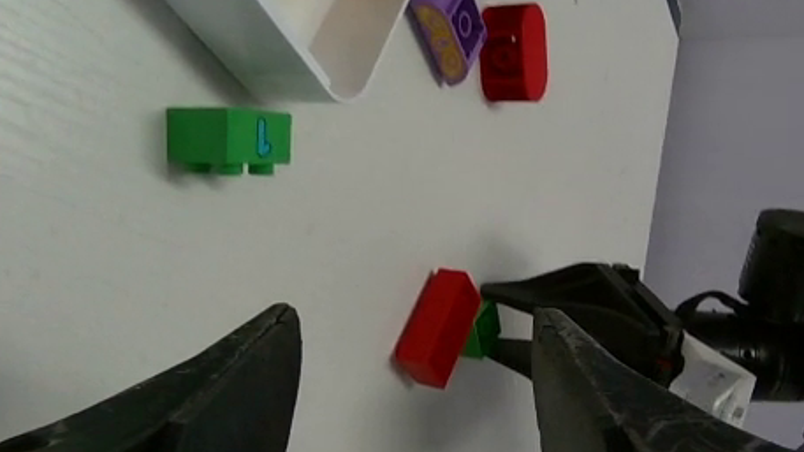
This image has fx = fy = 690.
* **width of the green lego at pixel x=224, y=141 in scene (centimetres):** 2
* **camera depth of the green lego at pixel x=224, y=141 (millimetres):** 235
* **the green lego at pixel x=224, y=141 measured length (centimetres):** 4
